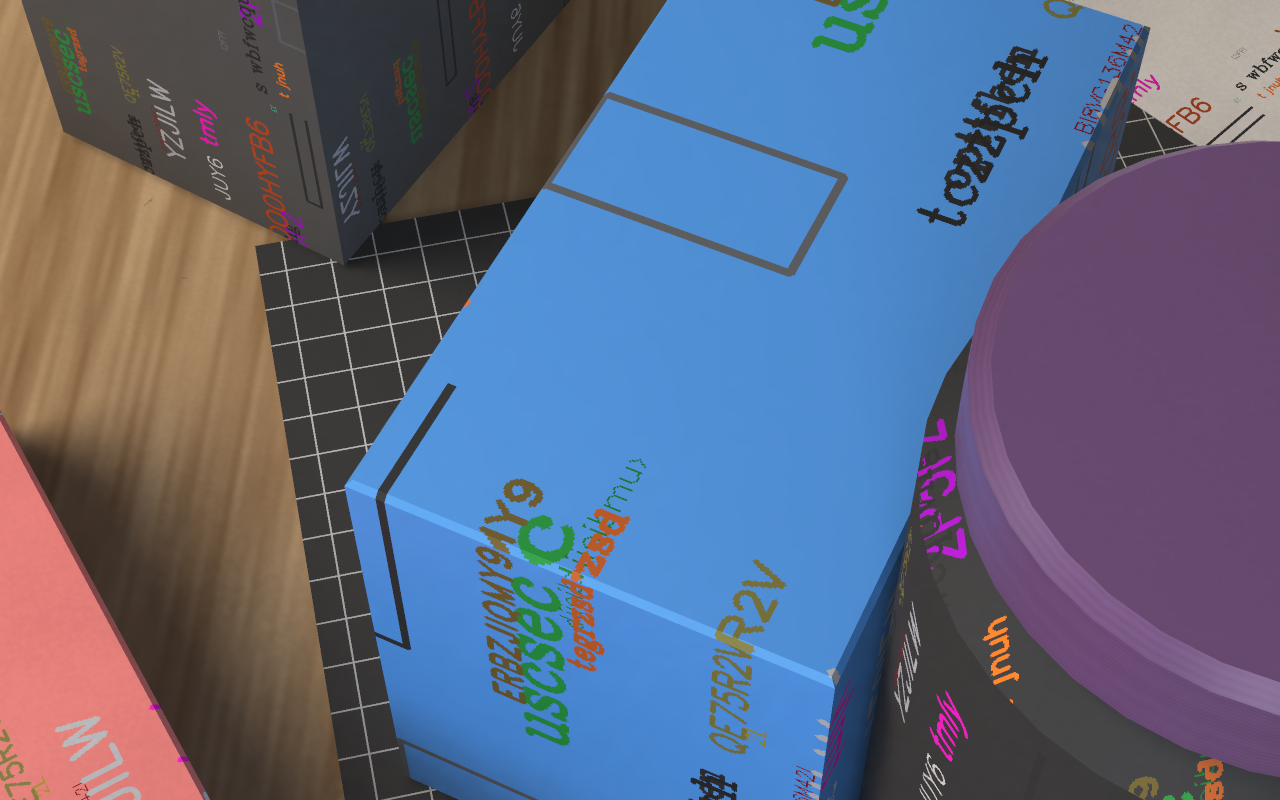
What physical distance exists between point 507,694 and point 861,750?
0.160 ft

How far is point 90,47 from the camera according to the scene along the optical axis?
37.5cm

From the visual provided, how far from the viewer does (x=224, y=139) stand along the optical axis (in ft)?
1.227

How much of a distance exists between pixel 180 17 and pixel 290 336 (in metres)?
0.058

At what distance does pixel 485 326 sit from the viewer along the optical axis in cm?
27.5

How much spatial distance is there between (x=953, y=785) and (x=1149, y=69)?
0.708ft

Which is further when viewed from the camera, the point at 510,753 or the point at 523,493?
the point at 510,753

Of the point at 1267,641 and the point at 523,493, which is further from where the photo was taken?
the point at 523,493

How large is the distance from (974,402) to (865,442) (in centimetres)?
5.7

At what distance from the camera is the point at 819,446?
0.265 meters

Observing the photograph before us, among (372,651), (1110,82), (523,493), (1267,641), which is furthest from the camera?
(372,651)

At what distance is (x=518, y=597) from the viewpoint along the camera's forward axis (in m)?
0.264

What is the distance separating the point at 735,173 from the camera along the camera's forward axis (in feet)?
0.952

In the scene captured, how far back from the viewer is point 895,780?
0.254m

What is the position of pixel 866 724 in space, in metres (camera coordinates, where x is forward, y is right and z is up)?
(0.289, 0.030, -0.043)

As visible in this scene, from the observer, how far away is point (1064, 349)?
0.210 meters

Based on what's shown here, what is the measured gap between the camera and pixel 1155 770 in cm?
20.4

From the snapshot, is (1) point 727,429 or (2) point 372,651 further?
(2) point 372,651

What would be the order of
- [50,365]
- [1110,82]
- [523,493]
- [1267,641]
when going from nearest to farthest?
[1267,641]
[523,493]
[1110,82]
[50,365]

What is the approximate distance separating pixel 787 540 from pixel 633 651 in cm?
2.3

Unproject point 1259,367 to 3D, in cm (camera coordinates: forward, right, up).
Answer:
(20.9, 5.9, 0.3)

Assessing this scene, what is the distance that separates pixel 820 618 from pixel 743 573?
1.1 centimetres

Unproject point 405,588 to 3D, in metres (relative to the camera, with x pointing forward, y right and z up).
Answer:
(0.277, -0.030, -0.024)
